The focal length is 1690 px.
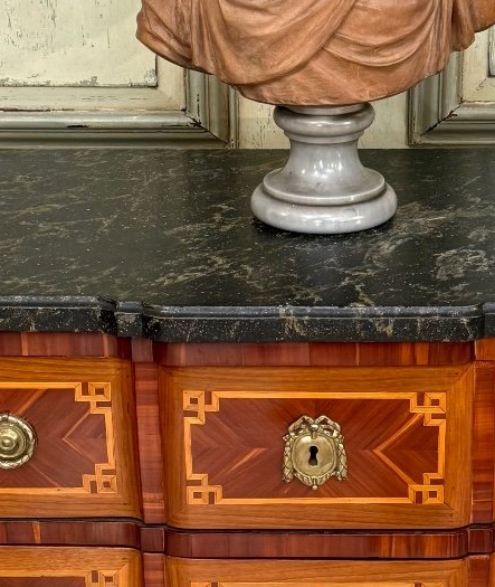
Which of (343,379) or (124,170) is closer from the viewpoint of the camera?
(343,379)

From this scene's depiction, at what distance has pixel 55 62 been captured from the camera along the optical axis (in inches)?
110

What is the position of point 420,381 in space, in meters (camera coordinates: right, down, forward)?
(0.21, 0.10, 2.00)

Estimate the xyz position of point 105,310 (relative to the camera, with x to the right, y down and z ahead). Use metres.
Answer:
(-0.17, 0.02, 2.00)

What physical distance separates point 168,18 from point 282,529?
681 mm

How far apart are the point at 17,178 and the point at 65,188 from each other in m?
0.09

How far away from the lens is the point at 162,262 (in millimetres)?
2137

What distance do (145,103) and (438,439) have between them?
3.29 ft

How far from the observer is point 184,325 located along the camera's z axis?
6.49 ft

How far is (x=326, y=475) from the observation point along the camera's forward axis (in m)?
2.04

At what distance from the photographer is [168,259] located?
2147 mm

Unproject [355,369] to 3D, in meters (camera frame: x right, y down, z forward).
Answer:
(0.13, 0.09, 2.00)

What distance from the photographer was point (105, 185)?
8.02ft

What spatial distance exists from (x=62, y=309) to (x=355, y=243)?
0.42 metres

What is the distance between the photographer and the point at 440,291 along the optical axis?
200 centimetres

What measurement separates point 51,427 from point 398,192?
2.05 ft

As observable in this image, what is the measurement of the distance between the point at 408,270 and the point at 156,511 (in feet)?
1.42

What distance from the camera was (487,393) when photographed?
2.01 metres

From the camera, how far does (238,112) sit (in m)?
2.81

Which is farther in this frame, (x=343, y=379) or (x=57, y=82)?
(x=57, y=82)
